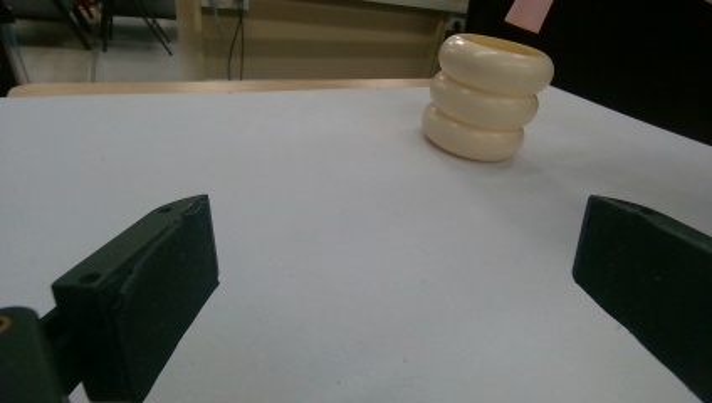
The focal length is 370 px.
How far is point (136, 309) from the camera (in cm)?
6.1
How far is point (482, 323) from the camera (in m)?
0.19
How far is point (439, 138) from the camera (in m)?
0.35
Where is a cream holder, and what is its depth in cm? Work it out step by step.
Location: (491, 79)
Edge pixels: (432, 84), (534, 112)
Span in the image = sqrt((534 - 432)^2 + (112 - 84)^2) = 106 px
Physical span: about 9.5 cm
Depth = focal length * physical span / span in the image = 370 * 9.5 / 106 = 33.2 cm
